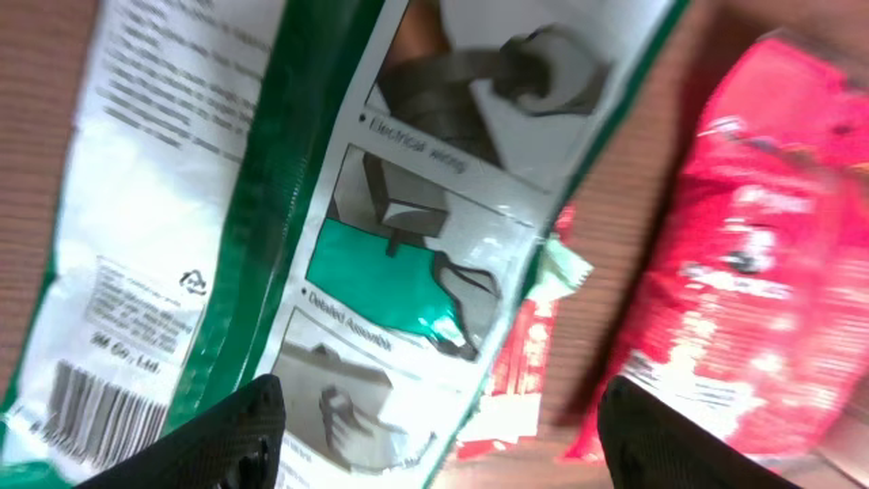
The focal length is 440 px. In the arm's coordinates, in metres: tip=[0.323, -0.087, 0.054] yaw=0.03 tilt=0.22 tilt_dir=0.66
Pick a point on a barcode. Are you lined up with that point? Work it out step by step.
Barcode: at (103, 423)
Spot straight below the gripper: (419, 350)
Gap right in the picture ~ -0.096 m
Gap up in the picture ~ -0.035 m
Picture right, in the arm's axes = (cos(yaw), sin(yaw)) = (cos(0.03), sin(0.03)) = (1.000, 0.030)
Picture up, in the arm's axes = (-sin(yaw), cos(yaw)) = (-0.030, 1.000)
Move = gap right * picture right + gap up * picture up = -0.096 * (1.000, 0.030) + (-0.035) * (-0.030, 1.000) = (-0.095, -0.038) m
Target = tip + move = (0.323, -0.087) + (-0.095, -0.038) = (0.228, -0.125) m
Length of the move = sqrt((-0.095)**2 + (-0.038)**2) = 0.102 m
Lined up (within 0.02 m)? 0.102 >= 0.02, so no
